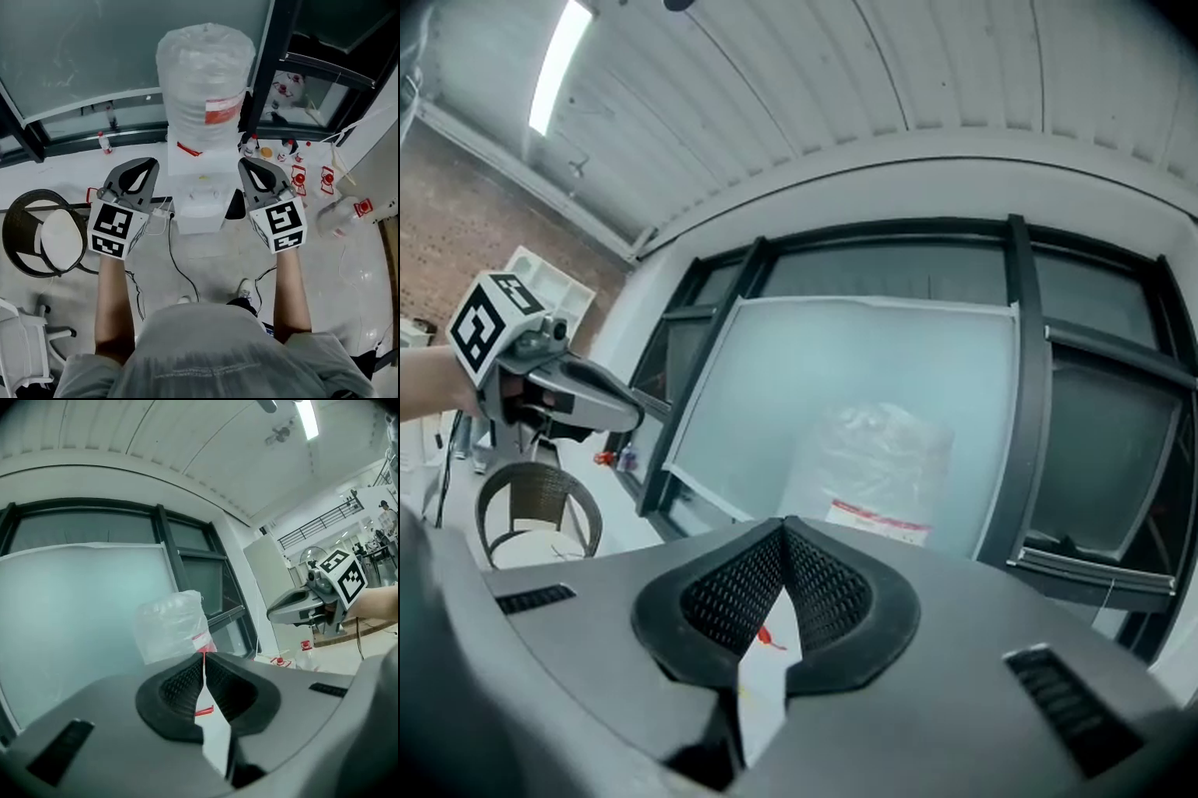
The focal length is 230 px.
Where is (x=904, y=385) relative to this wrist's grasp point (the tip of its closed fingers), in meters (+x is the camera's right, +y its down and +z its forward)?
(0.431, -0.107, 0.794)

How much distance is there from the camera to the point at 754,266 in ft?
5.199

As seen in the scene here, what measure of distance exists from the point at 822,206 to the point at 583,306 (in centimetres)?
253.3

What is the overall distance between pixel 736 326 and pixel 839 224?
940 millimetres

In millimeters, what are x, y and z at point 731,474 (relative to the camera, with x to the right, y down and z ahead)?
(-347, 389, 1148)

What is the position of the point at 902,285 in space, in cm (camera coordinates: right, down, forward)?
(54.8, -59.6, 111.9)

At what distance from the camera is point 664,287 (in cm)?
188.1

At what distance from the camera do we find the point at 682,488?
4.504ft

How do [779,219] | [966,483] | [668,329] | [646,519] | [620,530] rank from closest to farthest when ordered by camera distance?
[966,483] < [620,530] < [646,519] < [779,219] < [668,329]

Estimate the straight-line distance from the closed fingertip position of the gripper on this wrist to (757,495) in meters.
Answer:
1.035

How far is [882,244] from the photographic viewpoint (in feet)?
4.103

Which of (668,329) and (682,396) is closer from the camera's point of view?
(682,396)

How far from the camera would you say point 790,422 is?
42.58 inches

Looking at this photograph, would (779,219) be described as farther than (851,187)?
Yes

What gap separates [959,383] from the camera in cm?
80.6

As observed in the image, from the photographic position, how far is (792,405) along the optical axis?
110.4 cm

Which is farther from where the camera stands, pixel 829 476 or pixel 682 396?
pixel 682 396

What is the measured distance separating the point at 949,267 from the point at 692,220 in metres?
2.027

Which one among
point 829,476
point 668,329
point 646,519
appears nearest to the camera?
point 829,476

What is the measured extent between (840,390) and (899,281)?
702mm

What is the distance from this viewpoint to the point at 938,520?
27.43 inches

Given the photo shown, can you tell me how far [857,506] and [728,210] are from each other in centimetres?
208.5

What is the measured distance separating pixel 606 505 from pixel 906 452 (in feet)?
5.742

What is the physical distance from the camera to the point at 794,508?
343 millimetres

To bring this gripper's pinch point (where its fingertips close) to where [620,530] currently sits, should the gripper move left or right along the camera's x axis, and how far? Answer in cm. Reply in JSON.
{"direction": "left", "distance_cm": 100.3}

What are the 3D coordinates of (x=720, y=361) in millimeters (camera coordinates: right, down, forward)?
(-501, -234, 1446)

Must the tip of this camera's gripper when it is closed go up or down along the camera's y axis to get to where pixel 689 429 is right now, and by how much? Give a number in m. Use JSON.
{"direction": "down", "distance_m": 0.139}
